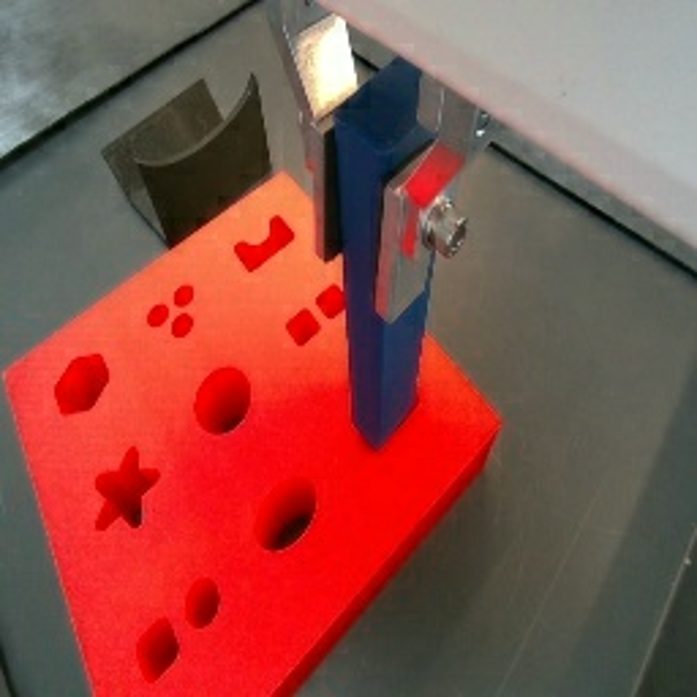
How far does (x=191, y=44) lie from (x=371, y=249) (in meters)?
0.539

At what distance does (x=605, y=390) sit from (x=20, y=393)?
15.77 inches

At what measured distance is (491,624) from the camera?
247 mm

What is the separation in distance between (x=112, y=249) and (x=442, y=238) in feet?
1.247

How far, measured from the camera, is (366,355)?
178 millimetres

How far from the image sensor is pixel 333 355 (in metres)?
0.272

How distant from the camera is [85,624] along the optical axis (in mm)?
211

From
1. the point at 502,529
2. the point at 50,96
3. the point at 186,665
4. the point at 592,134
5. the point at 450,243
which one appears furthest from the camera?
the point at 50,96

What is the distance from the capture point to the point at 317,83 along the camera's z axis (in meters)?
0.117

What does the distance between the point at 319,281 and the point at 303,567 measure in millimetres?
144

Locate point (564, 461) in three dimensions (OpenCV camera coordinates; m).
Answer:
(0.152, 0.056, 0.286)

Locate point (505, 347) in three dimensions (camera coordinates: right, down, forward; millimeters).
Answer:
(127, -2, 327)

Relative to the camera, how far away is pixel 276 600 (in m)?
0.213

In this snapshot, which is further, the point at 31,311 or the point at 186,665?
the point at 31,311

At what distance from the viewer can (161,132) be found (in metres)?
0.428

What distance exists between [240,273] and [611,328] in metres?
0.285

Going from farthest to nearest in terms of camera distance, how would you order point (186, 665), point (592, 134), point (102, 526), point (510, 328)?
point (510, 328)
point (102, 526)
point (186, 665)
point (592, 134)

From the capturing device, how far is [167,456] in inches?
9.78

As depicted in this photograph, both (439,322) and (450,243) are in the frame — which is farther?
(439,322)

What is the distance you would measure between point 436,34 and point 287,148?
40.0 centimetres

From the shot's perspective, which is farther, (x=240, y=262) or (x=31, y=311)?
(x=31, y=311)

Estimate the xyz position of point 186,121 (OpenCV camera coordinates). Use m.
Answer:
(-0.160, -0.179, 0.440)

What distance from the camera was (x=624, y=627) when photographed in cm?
24.2
